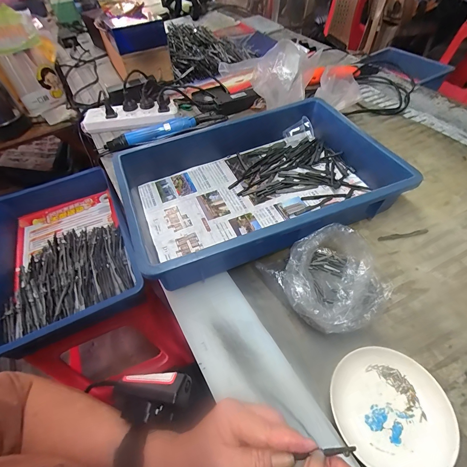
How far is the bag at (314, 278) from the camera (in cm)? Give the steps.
Opposite edges: (272, 290), (364, 239)
Actual size ≈ 14.1 cm
Size in pixels = √((364 - 272)² + (290 - 239)²) = 105 px
Focal length ≈ 270 px
Depth = focal length × actual size / size in pixels = 270 × 14.1 / 105 = 36.3 cm
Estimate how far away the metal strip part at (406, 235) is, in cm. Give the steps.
Opposite edges: (377, 239), (428, 231)
Actual size ≈ 8.2 cm
Size in pixels = √((428 - 377)² + (239 - 231)²) = 52 px
Depth = focal length × actual size / size in pixels = 270 × 8.2 / 52 = 42.6 cm
